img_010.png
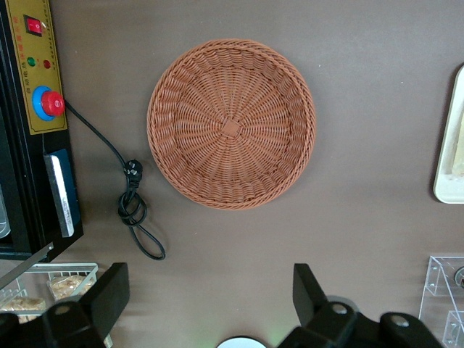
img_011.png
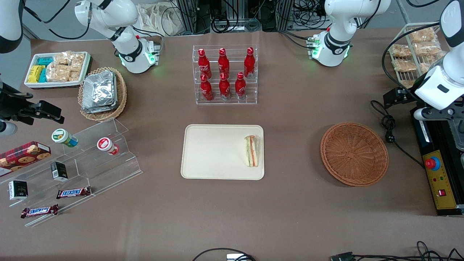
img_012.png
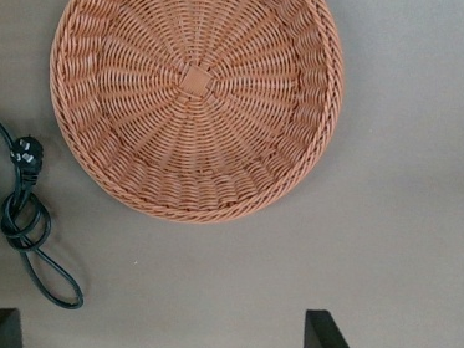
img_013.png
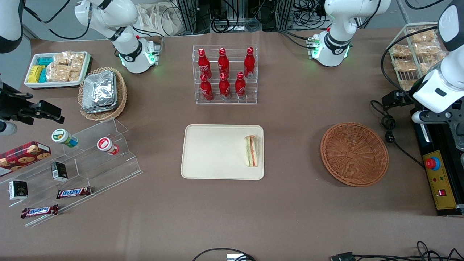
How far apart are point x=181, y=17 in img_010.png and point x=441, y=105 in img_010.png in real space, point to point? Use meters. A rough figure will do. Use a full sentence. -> Going straight from point x=181, y=17 in img_010.png to point x=441, y=105 in img_010.png covers 0.49 metres.
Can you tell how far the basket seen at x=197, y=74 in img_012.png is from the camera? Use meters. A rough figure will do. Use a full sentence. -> From the lens, the basket seen at x=197, y=74 in img_012.png is about 0.51 metres away.
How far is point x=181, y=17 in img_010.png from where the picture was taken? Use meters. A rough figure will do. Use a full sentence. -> Along the camera's viewing axis, point x=181, y=17 in img_010.png is 0.49 metres out.
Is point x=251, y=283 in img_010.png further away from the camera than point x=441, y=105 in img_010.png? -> Yes
